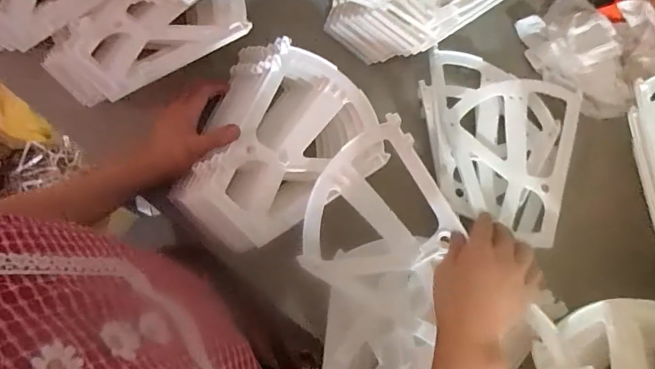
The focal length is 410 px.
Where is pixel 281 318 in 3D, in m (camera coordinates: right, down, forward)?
(-0.060, 0.173, 0.534)

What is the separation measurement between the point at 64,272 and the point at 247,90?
345 millimetres

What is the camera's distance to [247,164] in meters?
0.53

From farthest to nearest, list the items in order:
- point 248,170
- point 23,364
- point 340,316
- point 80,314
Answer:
point 248,170
point 340,316
point 80,314
point 23,364

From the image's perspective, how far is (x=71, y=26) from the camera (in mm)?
556

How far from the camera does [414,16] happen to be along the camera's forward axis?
0.57m

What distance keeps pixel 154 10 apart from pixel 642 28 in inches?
28.11

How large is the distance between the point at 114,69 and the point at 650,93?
0.71 meters

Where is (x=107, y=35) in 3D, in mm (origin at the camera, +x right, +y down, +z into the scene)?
(-293, -197, 547)

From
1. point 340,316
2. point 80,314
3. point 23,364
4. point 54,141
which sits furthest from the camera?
point 54,141

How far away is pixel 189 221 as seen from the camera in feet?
1.79

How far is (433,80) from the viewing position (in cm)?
60.5

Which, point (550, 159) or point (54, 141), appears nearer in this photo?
point (550, 159)

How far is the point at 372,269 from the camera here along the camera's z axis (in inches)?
18.60

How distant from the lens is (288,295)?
0.54 meters

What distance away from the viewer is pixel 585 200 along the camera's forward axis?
0.60 metres

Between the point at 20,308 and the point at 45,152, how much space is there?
104.5 centimetres

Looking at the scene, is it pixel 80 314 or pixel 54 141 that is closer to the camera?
pixel 80 314

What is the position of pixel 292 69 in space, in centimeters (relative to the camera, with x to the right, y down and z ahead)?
(-5.0, -16.4, 58.6)

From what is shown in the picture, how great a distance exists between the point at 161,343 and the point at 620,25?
0.77 meters

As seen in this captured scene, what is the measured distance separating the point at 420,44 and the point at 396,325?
0.37 m

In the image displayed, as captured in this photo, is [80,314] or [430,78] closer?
[80,314]

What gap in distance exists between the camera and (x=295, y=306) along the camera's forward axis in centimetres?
53.4
